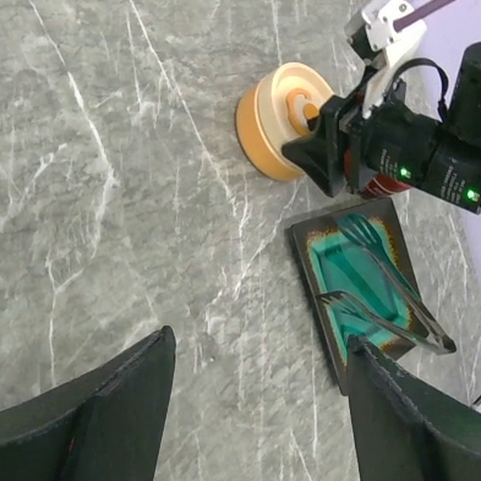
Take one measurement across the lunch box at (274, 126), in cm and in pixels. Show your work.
Physical size ≈ 12.1 cm
Endpoints: (258, 169), (299, 63)
Size in the image = √((299 - 258)² + (169 - 63)²) = 114 px
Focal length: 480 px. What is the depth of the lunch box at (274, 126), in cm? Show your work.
Depth = focal length · physical size / size in the image = 480 · 12.1 / 114 = 50.9 cm
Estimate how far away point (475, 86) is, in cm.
31.9
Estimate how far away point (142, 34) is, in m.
0.47
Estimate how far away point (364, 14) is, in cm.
33.3
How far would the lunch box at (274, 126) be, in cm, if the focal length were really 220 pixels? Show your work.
Depth = focal length · physical size / size in the image = 220 · 12.1 / 114 = 23.4 cm
